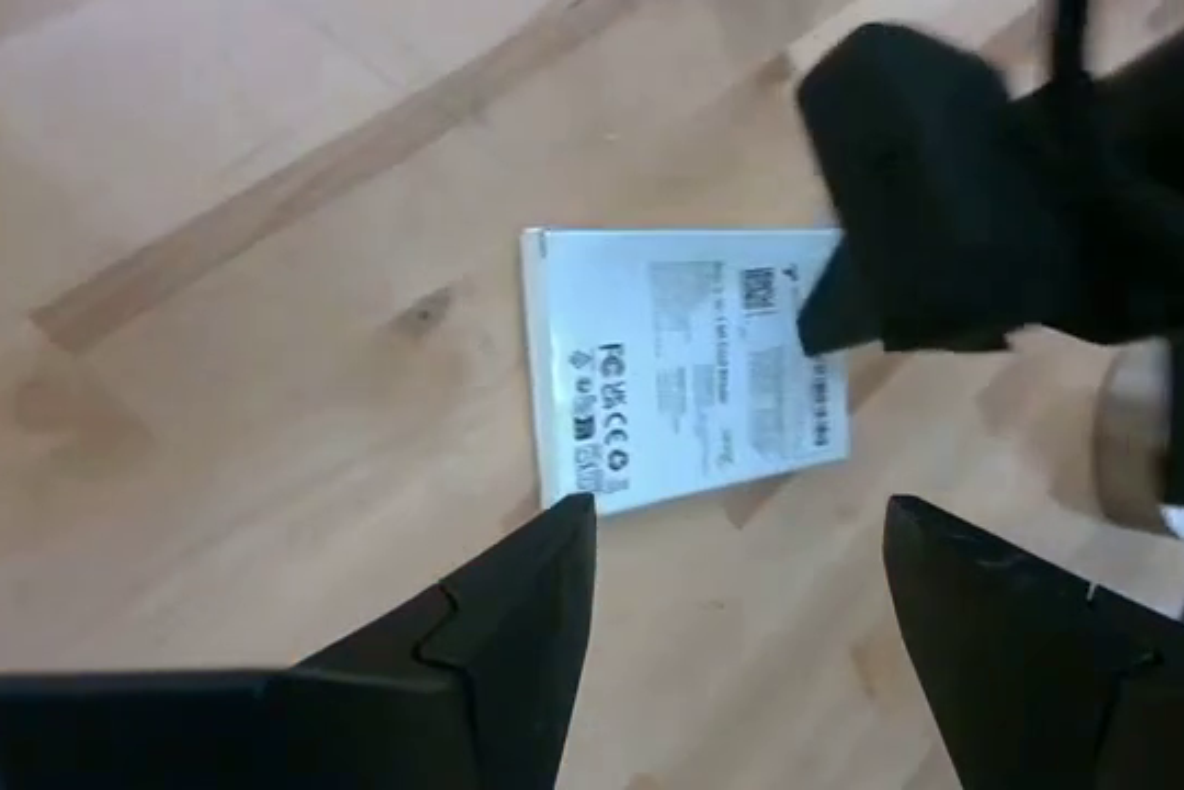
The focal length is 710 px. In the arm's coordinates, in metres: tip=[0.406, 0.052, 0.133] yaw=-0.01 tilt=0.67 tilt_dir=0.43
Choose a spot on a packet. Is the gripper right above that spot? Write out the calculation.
Packet: pixel (685, 360)
Spot straight below the gripper: (477, 443)
Error right in the picture ≈ 0.061 m
Error up in the picture ≈ 0.023 m
Picture right, in the arm's axes = (cos(yaw), sin(yaw)) = (cos(-0.01), sin(-0.01)) = (1.000, -0.010)
Picture up, in the arm's axes = (-sin(yaw), cos(yaw)) = (0.010, 1.000)
Move = error right · picture right + error up · picture up = 0.061 · (1.000, -0.010) + 0.023 · (0.010, 1.000) = (0.061, 0.022) m
Target = tip + move = (0.406, 0.052) + (0.061, 0.022) = (0.467, 0.074) m
Length of the move = √(0.061² + 0.022²) = 0.065 m
Lined up (within 0.02 m)? 0.065 ≥ 0.02, so no
